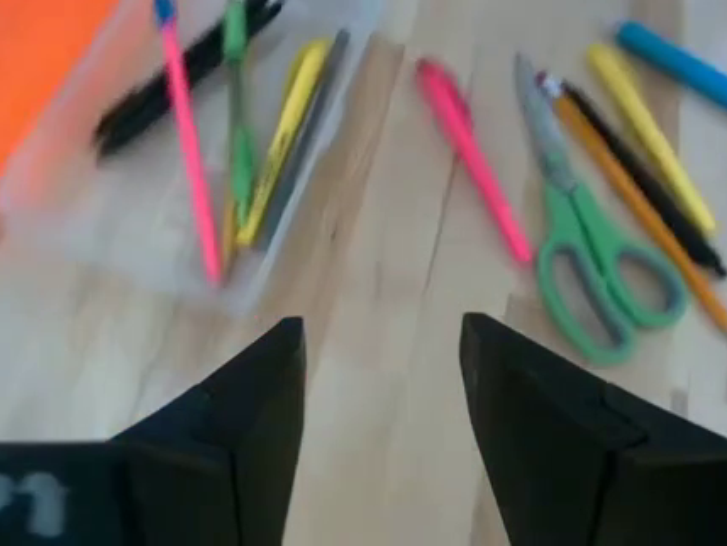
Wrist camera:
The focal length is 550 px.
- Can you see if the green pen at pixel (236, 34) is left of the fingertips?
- Yes
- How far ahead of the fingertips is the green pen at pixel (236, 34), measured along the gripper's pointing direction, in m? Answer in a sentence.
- Depth-wise, along the approach, the green pen at pixel (236, 34) lies in front of the fingers by 0.228 m.
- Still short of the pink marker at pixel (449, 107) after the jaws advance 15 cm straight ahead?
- Yes
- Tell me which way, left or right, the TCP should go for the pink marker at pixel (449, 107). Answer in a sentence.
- To bring the tool in line with the pink marker at pixel (449, 107), nudge it right.
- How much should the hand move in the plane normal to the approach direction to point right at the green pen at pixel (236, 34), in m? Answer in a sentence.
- To center the green pen at pixel (236, 34) on the tool axis, the gripper moves 0.068 m to the left and 0.062 m up.
